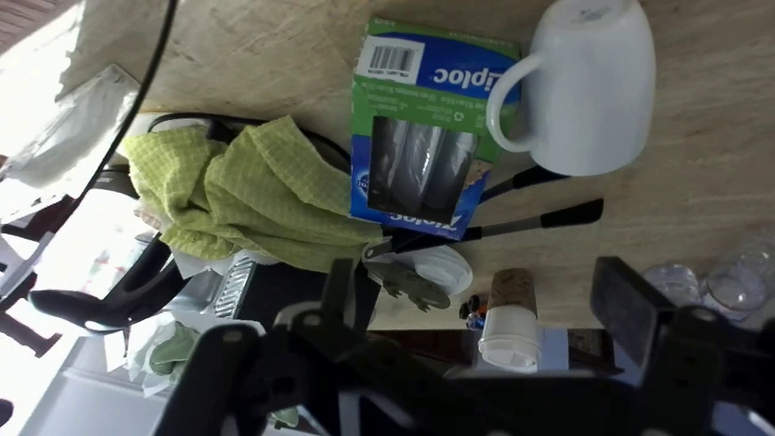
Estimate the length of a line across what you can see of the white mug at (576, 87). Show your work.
Actual span ≈ 10.8 cm
Edge pixels: (493, 87), (654, 87)
Apparent span = 654 − 493 = 161 px
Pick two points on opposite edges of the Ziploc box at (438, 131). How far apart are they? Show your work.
Actual span ≈ 12.0 cm
Edge pixels: (352, 114), (496, 143)
Apparent span = √((496 − 352)² + (143 − 114)²) = 147 px
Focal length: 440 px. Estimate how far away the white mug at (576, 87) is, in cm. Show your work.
Depth = focal length × actual span ÷ apparent span = 440 × 10.8 ÷ 161 = 29.5 cm
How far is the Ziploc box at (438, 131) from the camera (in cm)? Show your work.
Depth = focal length × actual span ÷ apparent span = 440 × 12.0 ÷ 147 = 35.9 cm
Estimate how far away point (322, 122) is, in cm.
48.9
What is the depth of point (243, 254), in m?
0.56
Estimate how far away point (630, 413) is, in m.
0.07
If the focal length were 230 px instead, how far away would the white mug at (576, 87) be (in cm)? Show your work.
Depth = focal length × actual span ÷ apparent span = 230 × 10.8 ÷ 161 = 15.4 cm
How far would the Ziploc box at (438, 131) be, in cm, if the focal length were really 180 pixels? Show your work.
Depth = focal length × actual span ÷ apparent span = 180 × 12.0 ÷ 147 = 14.7 cm
